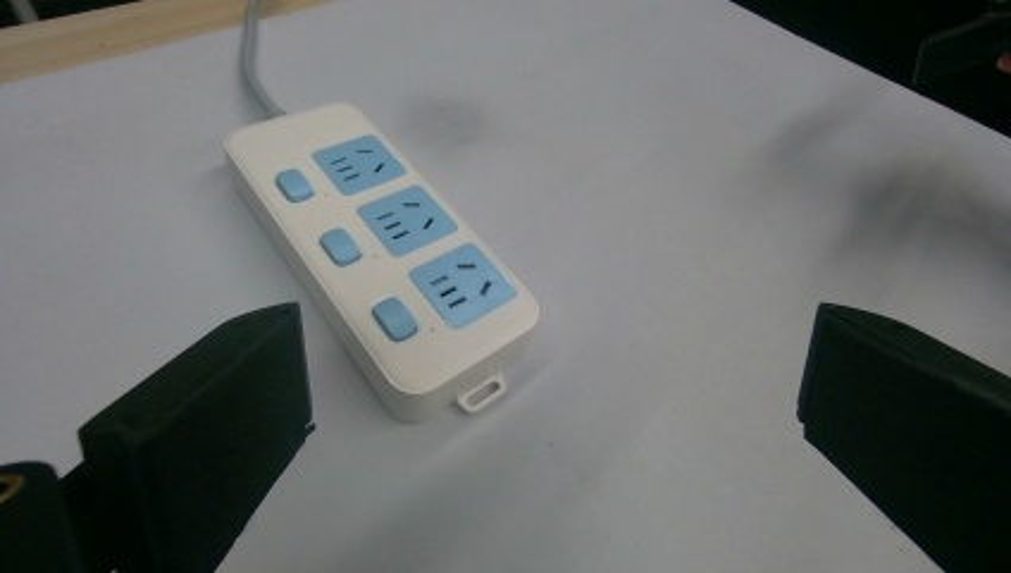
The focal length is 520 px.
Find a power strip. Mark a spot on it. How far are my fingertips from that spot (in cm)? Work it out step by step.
Where the fingertips would meet: pixel (549, 321), depth ≈ 11.4 cm
Power strip: pixel (425, 304), depth ≈ 20.9 cm
Forward = object depth - fingertip depth = 20.9 - 11.4 = 9.5 cm
Right of the fingertips ≈ -4.2 cm
Down from the fingertips ≈ 0.0 cm
Distance = sqrt(forward^2 + right^2 + down^2) = sqrt(9.5^2 + (-4.2)^2 + 0.0^2) = 10.4 cm
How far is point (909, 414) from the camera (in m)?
0.060
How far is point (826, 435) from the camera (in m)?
0.075
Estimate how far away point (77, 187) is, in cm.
24.7
